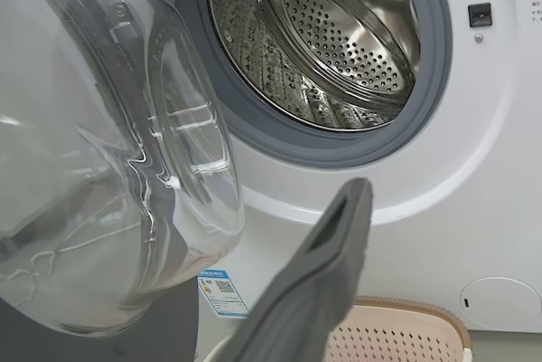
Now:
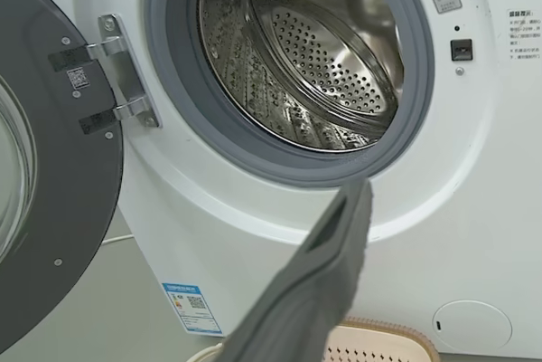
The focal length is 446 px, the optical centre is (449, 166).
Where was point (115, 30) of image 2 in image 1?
[126, 15]
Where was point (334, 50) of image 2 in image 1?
[348, 29]
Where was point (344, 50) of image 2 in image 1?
[358, 28]
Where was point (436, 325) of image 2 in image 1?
[464, 302]
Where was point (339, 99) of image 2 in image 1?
[355, 79]
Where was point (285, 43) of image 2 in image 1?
[298, 24]
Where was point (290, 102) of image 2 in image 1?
[307, 84]
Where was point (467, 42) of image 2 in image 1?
[485, 7]
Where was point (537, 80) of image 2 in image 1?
out of view
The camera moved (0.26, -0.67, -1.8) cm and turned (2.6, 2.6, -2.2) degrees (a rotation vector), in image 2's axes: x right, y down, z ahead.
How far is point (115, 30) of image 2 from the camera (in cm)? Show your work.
Same point in image 1: (126, 15)
Lens distortion: too large to triangulate
Estimated depth: about 51.3 cm
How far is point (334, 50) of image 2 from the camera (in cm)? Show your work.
Same point in image 1: (348, 29)
Lens distortion: small
Corrected for the turn = (348, 29) rotated by (-2.6, -2.6, 2.2) degrees = (333, 45)
Parallax in y = 45 - 50 = -5 px, too small to triangulate
Estimated depth: about 87.9 cm
